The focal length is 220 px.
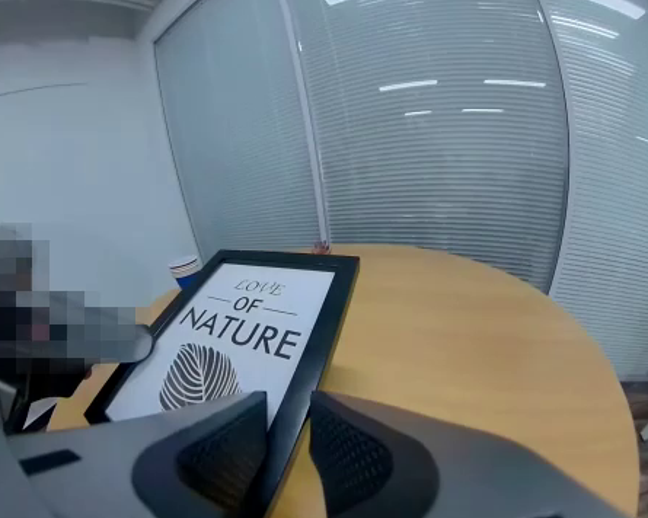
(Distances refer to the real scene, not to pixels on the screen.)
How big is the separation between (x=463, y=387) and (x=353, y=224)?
88.6 centimetres

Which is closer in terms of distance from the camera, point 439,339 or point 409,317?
point 439,339

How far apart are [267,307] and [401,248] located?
0.654 m

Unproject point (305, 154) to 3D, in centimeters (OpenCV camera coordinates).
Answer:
(-7.9, -49.5, 99.9)

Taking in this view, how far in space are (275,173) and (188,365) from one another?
1.106m

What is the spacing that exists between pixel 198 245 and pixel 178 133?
2.761 ft

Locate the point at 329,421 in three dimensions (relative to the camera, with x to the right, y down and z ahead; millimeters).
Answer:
(5, 70, 82)

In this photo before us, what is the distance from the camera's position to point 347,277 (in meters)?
0.157

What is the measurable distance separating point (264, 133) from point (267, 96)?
183 millimetres

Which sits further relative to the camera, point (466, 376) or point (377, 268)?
point (377, 268)

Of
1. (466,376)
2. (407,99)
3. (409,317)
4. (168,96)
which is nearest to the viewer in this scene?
(466,376)

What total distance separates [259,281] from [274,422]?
0.325 ft

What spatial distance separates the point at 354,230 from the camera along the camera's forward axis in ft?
3.466

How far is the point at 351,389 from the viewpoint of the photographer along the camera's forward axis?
235mm

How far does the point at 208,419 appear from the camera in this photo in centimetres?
6.1

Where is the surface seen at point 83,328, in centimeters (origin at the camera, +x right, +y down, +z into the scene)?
(-13.5, 3.7, 7.6)

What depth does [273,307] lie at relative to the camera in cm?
14.4

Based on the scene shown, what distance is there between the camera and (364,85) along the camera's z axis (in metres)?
0.795

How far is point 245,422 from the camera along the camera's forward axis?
0.252ft

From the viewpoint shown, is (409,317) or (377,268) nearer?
(409,317)

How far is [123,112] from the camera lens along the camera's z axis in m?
1.020

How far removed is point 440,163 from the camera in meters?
0.814

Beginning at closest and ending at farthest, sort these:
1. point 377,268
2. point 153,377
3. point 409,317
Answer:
point 153,377 < point 409,317 < point 377,268
